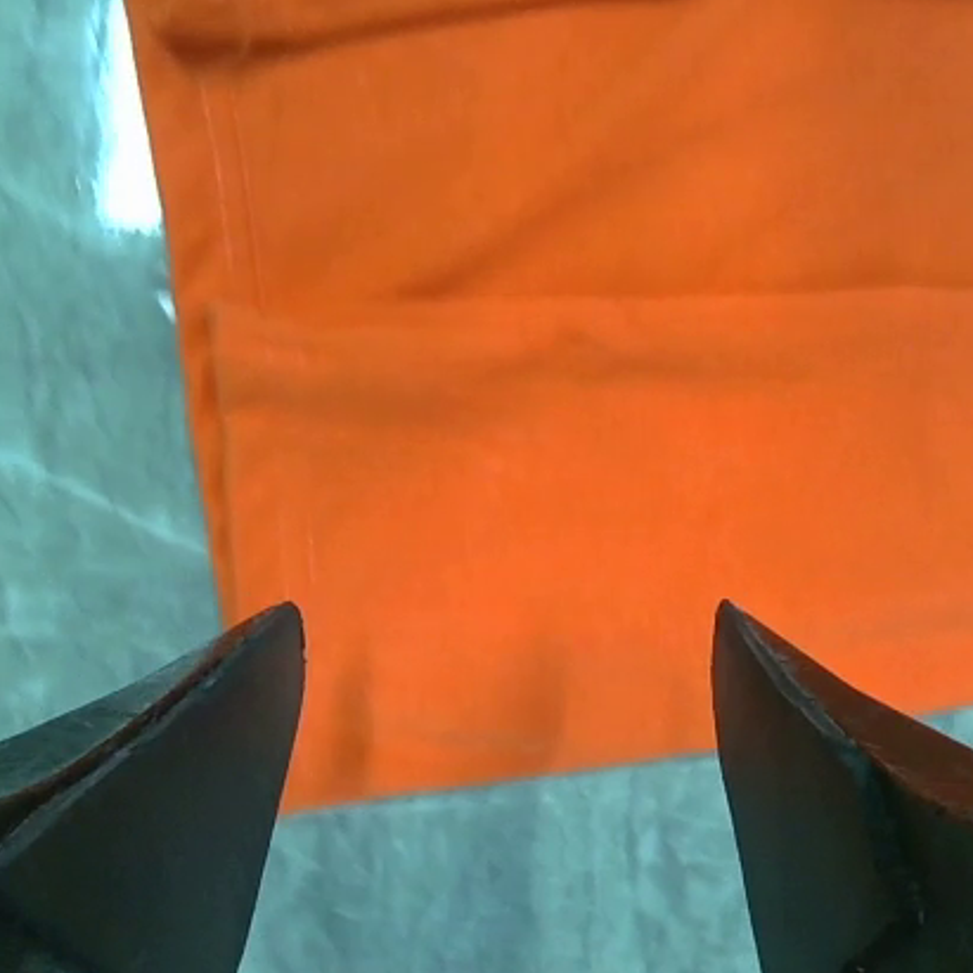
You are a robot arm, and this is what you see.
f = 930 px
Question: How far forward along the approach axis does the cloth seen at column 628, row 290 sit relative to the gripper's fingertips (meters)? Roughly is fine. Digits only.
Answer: 0.10

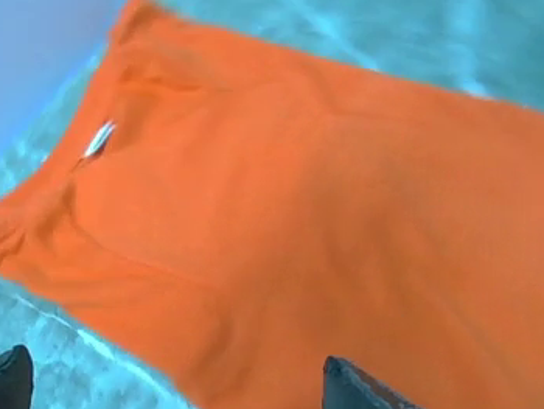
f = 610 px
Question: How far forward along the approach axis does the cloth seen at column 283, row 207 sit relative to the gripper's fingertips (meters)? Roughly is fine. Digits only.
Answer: 0.20

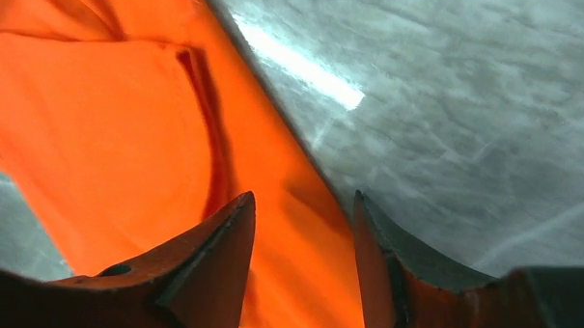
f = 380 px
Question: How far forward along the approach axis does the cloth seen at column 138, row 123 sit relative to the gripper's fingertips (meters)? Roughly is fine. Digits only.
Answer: 0.05

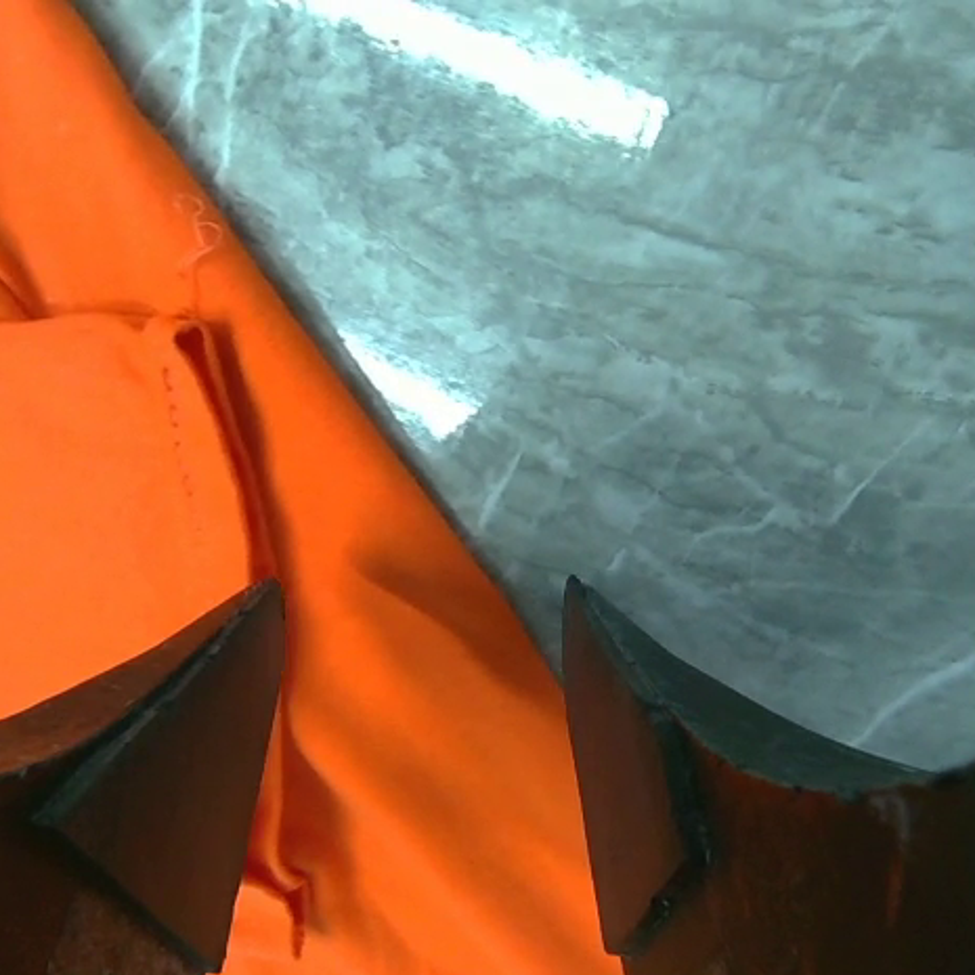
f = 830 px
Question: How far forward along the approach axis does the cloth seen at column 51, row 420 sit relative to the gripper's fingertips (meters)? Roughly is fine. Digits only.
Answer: 0.04

